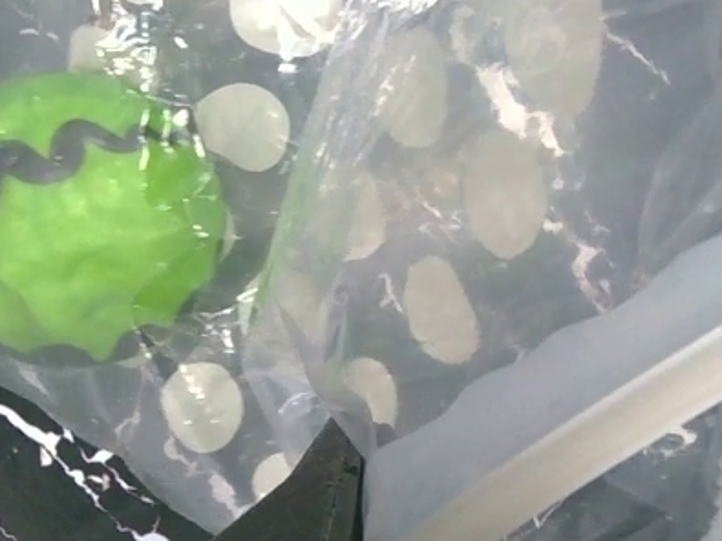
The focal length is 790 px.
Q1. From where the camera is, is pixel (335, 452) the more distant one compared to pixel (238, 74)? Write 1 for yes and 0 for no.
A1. 0

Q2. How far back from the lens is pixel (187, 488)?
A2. 29.2 cm

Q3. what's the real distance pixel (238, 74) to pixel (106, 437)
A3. 13.7 cm

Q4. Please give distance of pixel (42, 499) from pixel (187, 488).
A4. 5.3 cm

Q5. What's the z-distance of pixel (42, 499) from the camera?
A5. 28.8 cm

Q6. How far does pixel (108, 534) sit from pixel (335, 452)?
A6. 21.0 cm

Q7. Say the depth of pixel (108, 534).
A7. 29.7 cm

